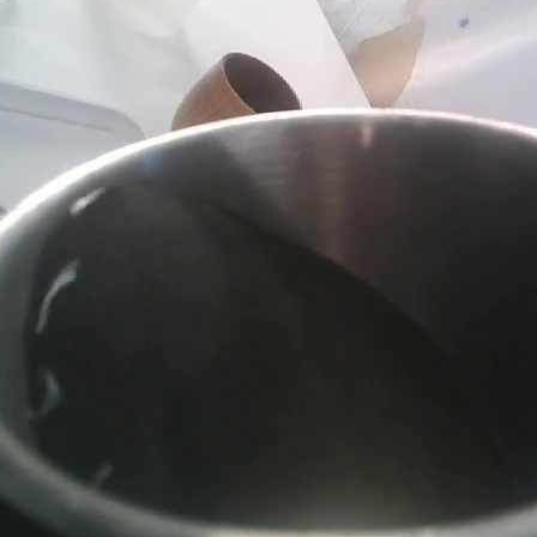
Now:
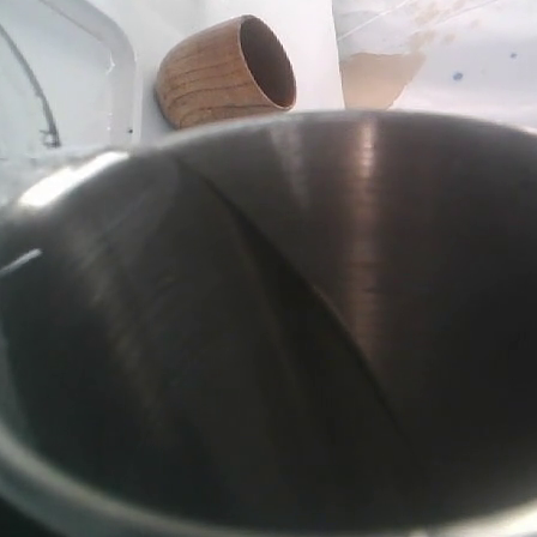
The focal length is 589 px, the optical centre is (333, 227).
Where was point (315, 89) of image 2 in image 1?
[334, 93]
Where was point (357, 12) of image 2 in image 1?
[347, 3]
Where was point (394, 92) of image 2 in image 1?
[410, 62]
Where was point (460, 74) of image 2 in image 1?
[466, 20]
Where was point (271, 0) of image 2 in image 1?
[259, 28]
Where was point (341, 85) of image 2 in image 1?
[356, 78]
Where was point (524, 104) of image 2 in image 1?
out of view
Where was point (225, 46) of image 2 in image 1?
[217, 90]
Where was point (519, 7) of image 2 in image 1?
out of view
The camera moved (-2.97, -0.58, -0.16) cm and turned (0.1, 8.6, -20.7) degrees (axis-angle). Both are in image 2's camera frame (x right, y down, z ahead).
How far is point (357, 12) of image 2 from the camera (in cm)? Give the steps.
Match in image 1: (347, 3)
Lens distortion: small
Without the rotation = (347, 3) rotated by (-0.1, -8.6, 20.7) degrees = (338, 8)
Disparity in x = 338 − 357 = -19 px
Pixels from centre = 338 − 333 = 5 px
Depth = (focal length × move right − pixels from centre × move ahead) ÷ disparity = (589 × (-2.97) − 5 × (-0.16)) ÷ (-19) = (-1749.33 − (-0.8)) ÷ (-19) = -1748.53 ÷ (-19) = 92.0 cm
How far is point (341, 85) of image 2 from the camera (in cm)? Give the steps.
Match in image 1: (356, 78)
Lens distortion: small
Without the rotation = (356, 78) rotated by (-0.1, -8.6, 20.7) degrees = (320, 81)
Disparity in x = 320 − 341 = -21 px
Pixels from centre = 320 − 333 = -13 px
Depth = (focal length × move right − pixels from centre × move ahead) ÷ disparity = (589 × (-2.97) − (-13) × (-0.16)) ÷ (-21) = (-1749.33 − 2.08) ÷ (-21) = -1751.41 ÷ (-21) = 83.4 cm
